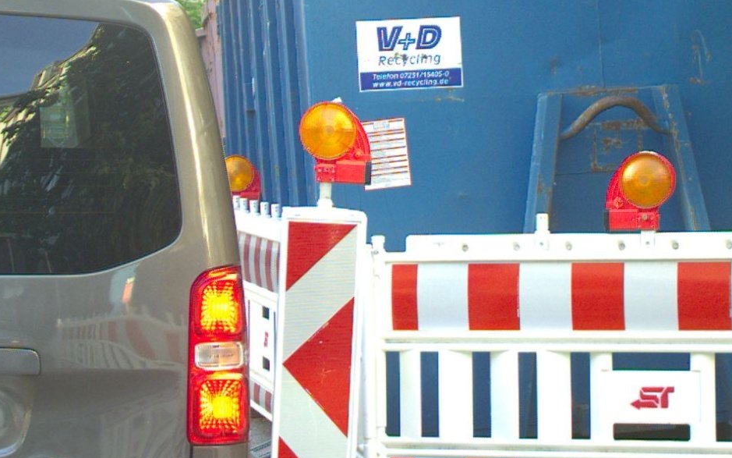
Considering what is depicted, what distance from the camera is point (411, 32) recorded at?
1135 cm

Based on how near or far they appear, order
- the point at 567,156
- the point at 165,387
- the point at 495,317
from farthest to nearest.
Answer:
1. the point at 567,156
2. the point at 495,317
3. the point at 165,387

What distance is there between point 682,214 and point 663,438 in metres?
0.98

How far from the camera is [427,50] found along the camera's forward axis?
37.3ft

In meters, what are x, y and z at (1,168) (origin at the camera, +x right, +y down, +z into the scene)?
(-0.81, -0.13, 5.89)

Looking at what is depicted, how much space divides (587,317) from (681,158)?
176 centimetres

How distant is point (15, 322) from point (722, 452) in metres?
6.86

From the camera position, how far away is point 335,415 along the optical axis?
370 inches

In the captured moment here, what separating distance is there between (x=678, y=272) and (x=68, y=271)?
4337mm

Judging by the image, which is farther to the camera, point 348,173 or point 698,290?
point 348,173

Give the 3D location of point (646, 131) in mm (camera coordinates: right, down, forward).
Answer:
(1192, -413, 11424)

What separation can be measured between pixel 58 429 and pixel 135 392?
0.19 meters

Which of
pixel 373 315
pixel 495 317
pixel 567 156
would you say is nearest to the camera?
pixel 373 315

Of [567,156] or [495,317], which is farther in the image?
[567,156]

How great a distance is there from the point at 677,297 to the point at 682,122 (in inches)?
69.8

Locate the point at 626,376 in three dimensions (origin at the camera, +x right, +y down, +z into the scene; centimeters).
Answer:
(112, 63, 1164)

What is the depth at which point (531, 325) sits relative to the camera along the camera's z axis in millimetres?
9986

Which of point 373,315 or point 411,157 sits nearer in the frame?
point 373,315

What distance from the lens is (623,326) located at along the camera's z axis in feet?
32.5

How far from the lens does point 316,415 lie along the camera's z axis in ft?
30.8

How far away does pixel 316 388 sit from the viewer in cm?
938

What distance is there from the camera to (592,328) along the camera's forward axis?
392 inches

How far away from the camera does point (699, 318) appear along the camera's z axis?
9786mm
